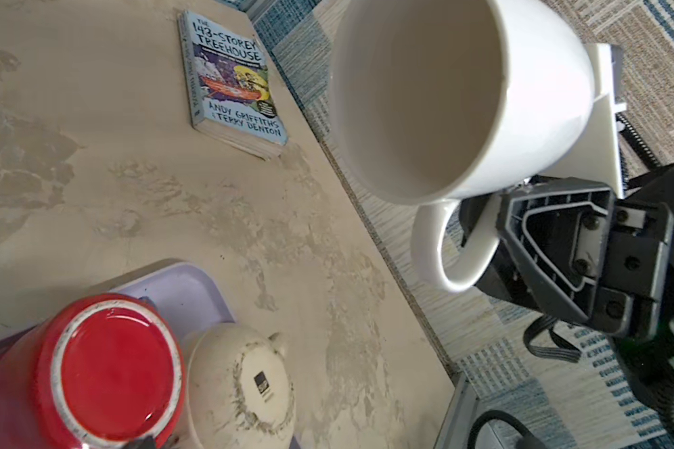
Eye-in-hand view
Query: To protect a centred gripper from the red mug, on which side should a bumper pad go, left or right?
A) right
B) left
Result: B
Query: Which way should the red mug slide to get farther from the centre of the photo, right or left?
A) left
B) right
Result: A
